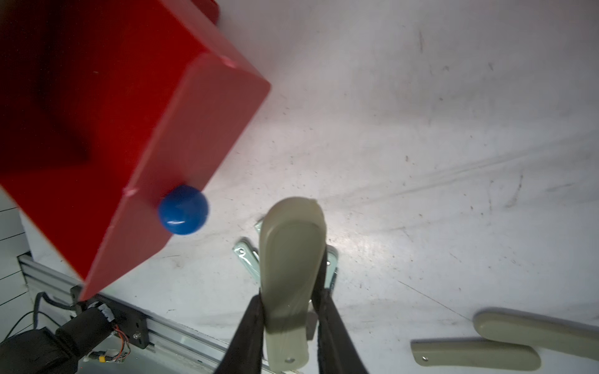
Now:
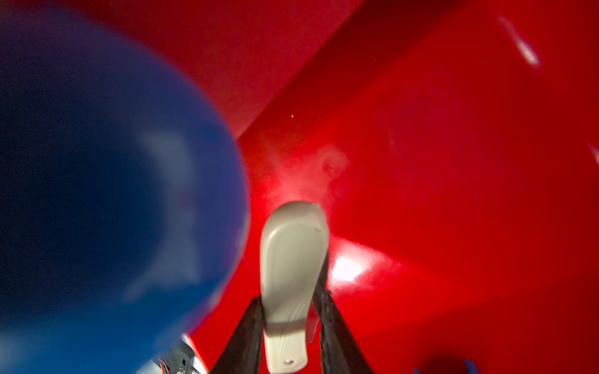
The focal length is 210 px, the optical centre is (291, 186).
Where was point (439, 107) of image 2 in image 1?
[161, 42]
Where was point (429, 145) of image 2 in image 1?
[166, 68]
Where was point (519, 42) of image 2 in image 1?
out of view
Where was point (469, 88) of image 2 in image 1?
[168, 26]
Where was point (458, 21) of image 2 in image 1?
out of view
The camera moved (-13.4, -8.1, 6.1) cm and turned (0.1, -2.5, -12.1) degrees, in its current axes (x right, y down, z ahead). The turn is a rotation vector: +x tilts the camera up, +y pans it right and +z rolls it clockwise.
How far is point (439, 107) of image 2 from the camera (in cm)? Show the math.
Match in image 1: (161, 42)
Lens distortion: small, but non-square pixels can throw off triangulation
Estimated depth ≈ 9.6 cm
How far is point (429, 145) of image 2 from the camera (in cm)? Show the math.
Match in image 1: (166, 68)
Lens distortion: small, but non-square pixels can throw off triangulation
Estimated depth ≈ 10.0 cm
